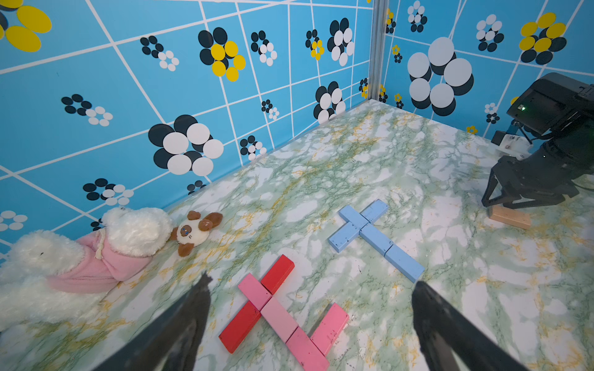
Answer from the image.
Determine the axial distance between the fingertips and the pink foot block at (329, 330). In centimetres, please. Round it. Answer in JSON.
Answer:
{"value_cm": 12}
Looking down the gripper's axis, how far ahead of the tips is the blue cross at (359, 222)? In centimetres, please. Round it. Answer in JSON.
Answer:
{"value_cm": 29}
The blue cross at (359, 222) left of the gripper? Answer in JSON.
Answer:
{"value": false}
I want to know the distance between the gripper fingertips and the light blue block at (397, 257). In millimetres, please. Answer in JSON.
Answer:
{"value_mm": 341}
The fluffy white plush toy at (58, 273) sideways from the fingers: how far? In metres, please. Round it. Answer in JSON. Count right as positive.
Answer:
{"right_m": -0.37}
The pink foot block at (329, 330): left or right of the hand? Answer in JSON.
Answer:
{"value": "right"}
